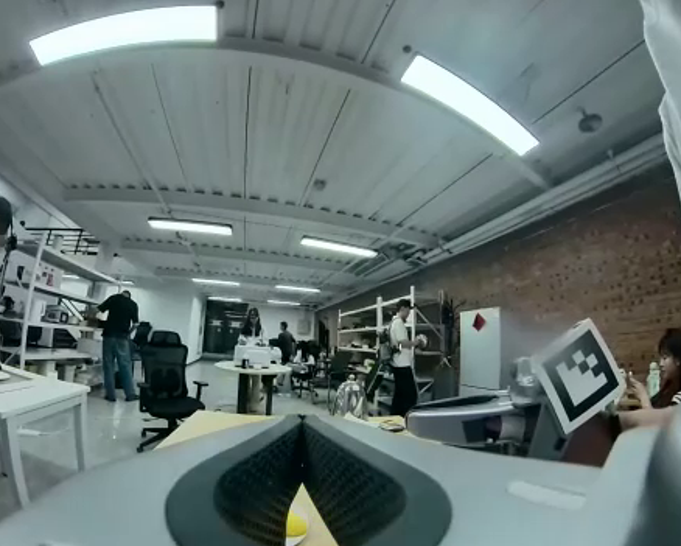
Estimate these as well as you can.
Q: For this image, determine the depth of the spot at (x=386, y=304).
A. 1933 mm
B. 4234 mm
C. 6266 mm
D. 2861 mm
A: B
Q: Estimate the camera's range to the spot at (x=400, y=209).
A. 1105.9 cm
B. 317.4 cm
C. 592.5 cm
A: B
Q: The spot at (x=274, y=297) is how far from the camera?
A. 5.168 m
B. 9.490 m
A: A
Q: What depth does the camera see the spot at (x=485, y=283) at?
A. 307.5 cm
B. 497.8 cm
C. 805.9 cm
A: A
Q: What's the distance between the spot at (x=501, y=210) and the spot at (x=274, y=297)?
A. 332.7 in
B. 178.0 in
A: B
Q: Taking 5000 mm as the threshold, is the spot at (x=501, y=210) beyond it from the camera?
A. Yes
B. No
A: B
